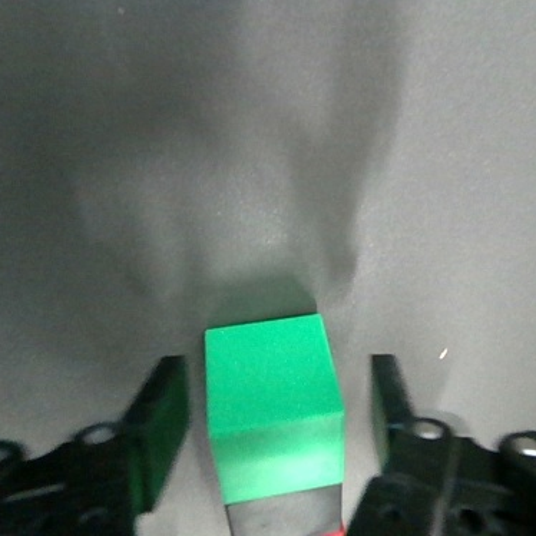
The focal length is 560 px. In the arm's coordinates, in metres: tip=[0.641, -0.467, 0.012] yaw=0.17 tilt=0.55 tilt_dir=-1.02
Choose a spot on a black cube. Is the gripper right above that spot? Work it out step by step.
Black cube: pixel (281, 516)
Spot straight below the gripper: (279, 408)
Gap right in the image ≈ -0.005 m
Gap up in the image ≈ -0.017 m
Image right, in the arm's axes = (cos(yaw), sin(yaw)) = (cos(0.17), sin(0.17)) = (0.986, 0.169)
Image up, in the arm's axes = (-sin(yaw), cos(yaw)) = (-0.169, 0.986)
Move = gap right × image right + gap up × image up = -0.005 × (0.986, 0.169) + (-0.017) × (-0.169, 0.986) = (-0.002, -0.018) m
Goal = tip + move = (0.641, -0.467) + (-0.002, -0.018) = (0.639, -0.485) m
Length of the move = √((-0.002)² + (-0.018)²) = 0.018 m
Lined up (within 0.02 m)? 0.018 < 0.02, so yes
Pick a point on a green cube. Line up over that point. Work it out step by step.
Green cube: pixel (268, 400)
Spot straight below the gripper: (279, 408)
Gap right in the image ≈ -0.004 m
Gap up in the image ≈ 0.023 m
Image right, in the arm's axes = (cos(yaw), sin(yaw)) = (cos(0.17), sin(0.17)) = (0.986, 0.169)
Image up, in the arm's axes = (-sin(yaw), cos(yaw)) = (-0.169, 0.986)
Move = gap right × image right + gap up × image up = -0.004 × (0.986, 0.169) + 0.023 × (-0.169, 0.986) = (-0.008, 0.022) m
Goal = tip + move = (0.641, -0.467) + (-0.008, 0.022) = (0.633, -0.445) m
Length of the move = √((-0.008)² + 0.022²) = 0.023 m
Lined up before moving (within 0.02 m)? 0.023 ≥ 0.02, so no
